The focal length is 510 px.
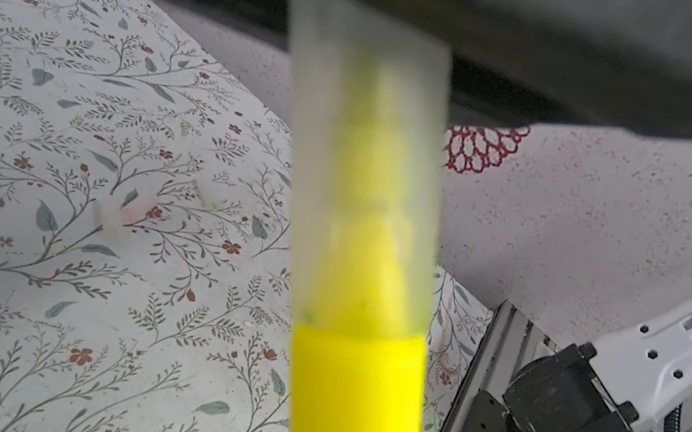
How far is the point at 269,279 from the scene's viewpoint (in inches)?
19.02

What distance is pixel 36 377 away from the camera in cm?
30.6

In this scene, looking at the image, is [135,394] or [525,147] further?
[525,147]

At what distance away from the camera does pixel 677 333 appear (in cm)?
33.2

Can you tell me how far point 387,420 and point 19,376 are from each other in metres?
0.33

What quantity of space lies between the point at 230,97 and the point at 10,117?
286 mm

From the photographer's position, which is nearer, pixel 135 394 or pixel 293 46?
pixel 293 46

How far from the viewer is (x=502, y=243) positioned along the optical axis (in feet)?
2.27

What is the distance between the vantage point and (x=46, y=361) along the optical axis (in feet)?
1.04

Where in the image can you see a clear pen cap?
(368, 152)

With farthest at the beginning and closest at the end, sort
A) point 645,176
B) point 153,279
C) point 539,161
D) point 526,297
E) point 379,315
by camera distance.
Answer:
point 526,297 → point 539,161 → point 645,176 → point 153,279 → point 379,315

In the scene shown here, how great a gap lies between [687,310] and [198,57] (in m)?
0.64

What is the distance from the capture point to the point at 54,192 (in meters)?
0.42

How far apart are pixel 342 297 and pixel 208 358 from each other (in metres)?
0.36

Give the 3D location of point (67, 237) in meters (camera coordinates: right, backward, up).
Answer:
(-0.217, -0.397, -0.018)

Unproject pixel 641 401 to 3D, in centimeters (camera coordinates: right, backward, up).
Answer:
(20.0, -32.8, -11.8)

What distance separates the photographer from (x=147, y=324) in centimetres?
37.5

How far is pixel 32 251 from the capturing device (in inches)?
14.62
